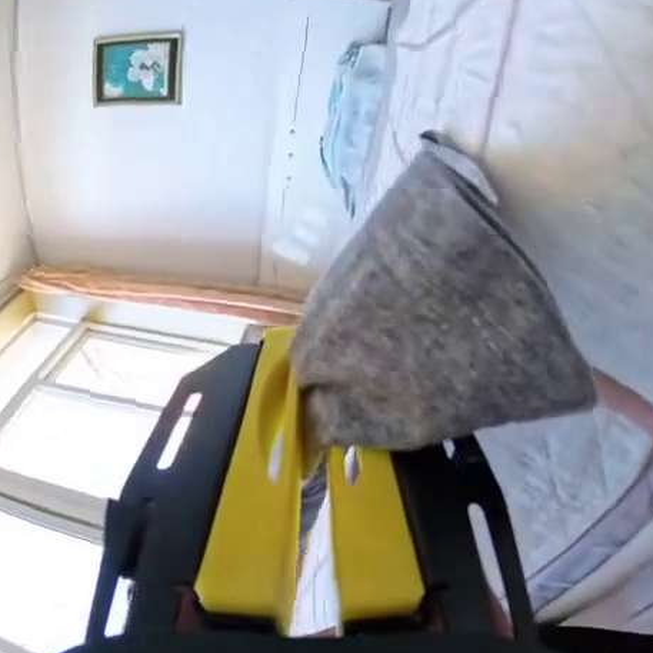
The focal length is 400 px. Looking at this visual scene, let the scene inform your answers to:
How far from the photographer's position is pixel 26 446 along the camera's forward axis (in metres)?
1.75

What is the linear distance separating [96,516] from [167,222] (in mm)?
1814

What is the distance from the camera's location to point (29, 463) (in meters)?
1.66

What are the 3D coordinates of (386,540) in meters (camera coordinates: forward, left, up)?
(0.064, -0.011, -0.038)

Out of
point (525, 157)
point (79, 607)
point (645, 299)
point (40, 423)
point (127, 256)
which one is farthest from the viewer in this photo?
point (127, 256)

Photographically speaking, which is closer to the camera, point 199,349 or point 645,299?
point 645,299

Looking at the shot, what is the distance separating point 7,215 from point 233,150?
70.83 inches

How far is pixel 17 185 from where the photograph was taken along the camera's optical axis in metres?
2.37

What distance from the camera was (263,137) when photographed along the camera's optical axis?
2.13 m

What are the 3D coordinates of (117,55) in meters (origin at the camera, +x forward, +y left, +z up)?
(1.901, 1.195, 1.643)

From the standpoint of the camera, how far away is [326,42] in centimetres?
177.9

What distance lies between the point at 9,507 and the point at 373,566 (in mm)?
2156

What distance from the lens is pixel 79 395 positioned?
2117 millimetres

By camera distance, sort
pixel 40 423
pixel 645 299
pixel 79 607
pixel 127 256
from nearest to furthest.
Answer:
pixel 645 299 → pixel 79 607 → pixel 40 423 → pixel 127 256

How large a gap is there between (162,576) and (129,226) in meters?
2.87

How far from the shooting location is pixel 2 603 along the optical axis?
106.6 cm

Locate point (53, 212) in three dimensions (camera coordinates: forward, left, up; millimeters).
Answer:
(2493, 1973, 900)

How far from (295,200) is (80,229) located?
5.210 feet

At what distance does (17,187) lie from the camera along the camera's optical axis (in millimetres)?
2377

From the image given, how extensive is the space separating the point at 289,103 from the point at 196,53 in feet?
1.99

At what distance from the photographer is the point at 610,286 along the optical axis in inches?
4.15

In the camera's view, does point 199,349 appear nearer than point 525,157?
No

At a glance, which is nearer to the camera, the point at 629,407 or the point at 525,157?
the point at 629,407
